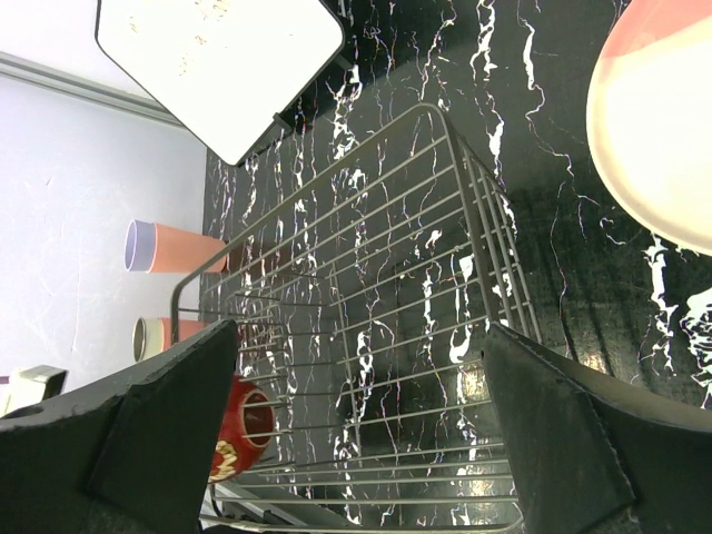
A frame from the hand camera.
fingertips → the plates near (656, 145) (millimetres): 229
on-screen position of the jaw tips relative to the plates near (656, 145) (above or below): below
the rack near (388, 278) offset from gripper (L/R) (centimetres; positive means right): 3.2
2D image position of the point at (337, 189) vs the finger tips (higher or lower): higher
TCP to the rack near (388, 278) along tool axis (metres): 0.206
